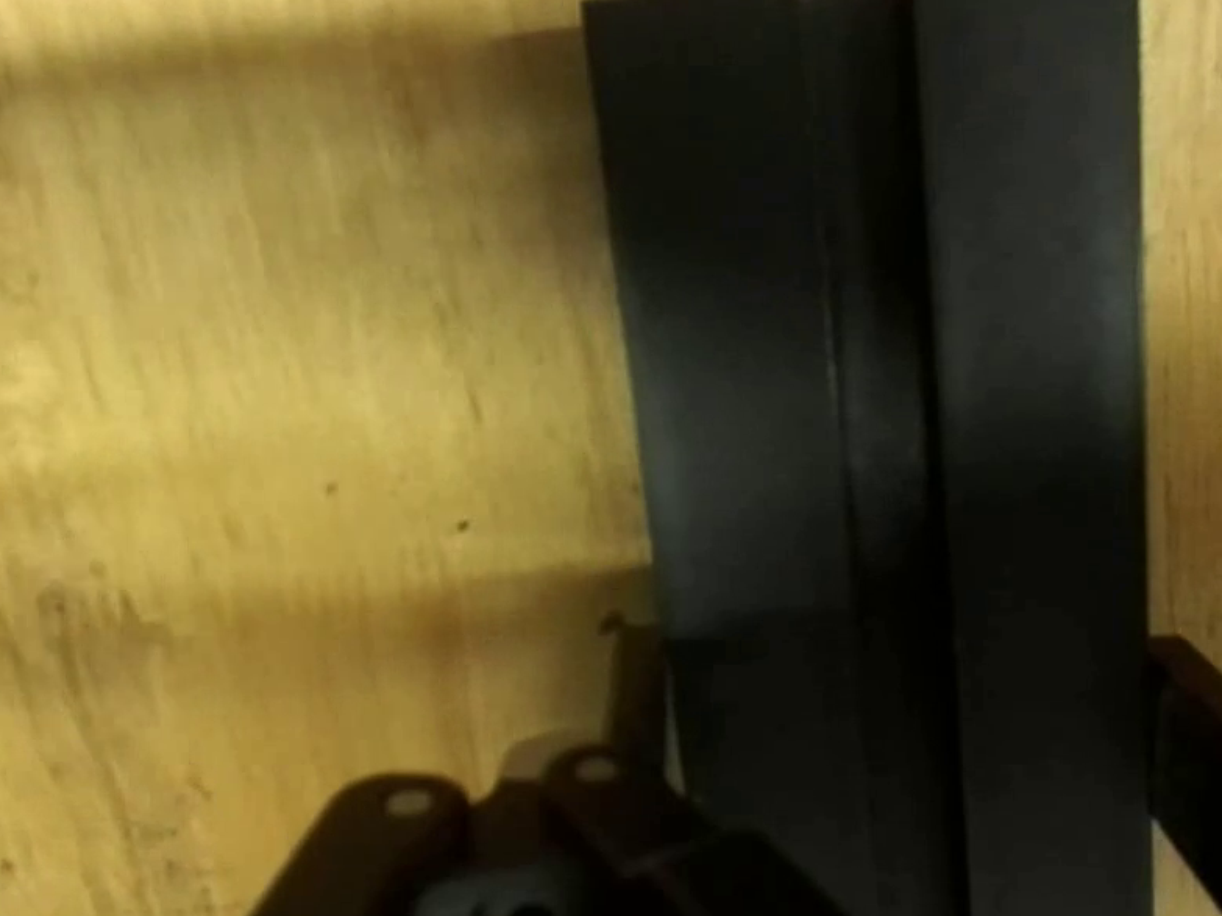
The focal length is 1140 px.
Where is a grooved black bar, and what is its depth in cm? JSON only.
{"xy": [1024, 30], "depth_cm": 12.9}
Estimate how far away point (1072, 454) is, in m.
0.143
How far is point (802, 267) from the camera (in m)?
0.136
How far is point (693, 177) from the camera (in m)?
0.134
